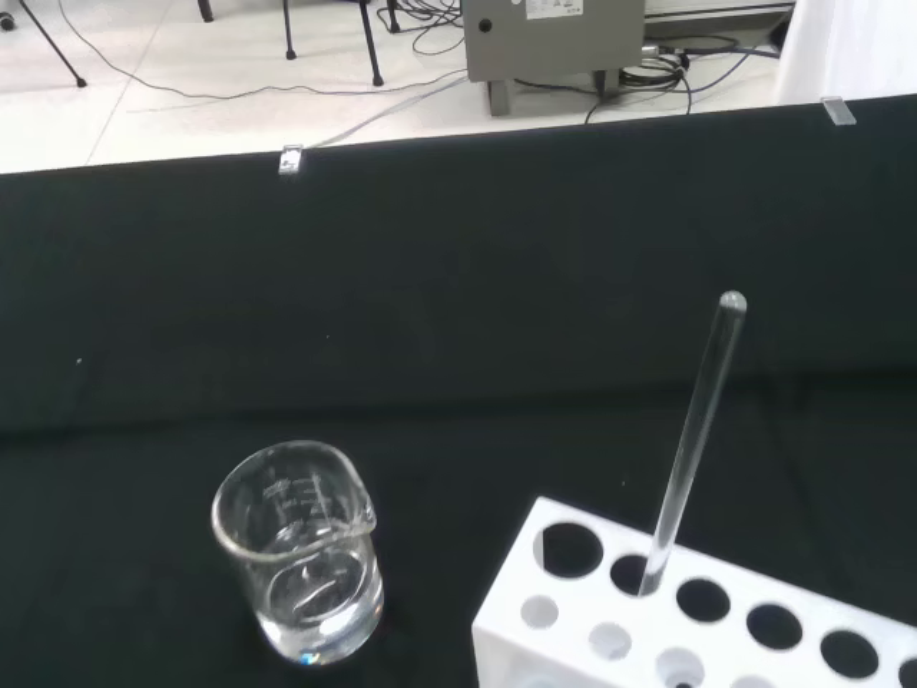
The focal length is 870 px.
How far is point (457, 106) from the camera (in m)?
2.361
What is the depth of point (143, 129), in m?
2.383
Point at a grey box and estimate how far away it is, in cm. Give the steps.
Location: (553, 35)
Edges: (466, 58), (641, 58)
Apparent size = 641 - 466 = 175 px
True size ≈ 44.5 cm
Depth = focal length × true size / apparent size = 870 × 44.5 / 175 = 221.2 cm
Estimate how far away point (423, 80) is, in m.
2.475
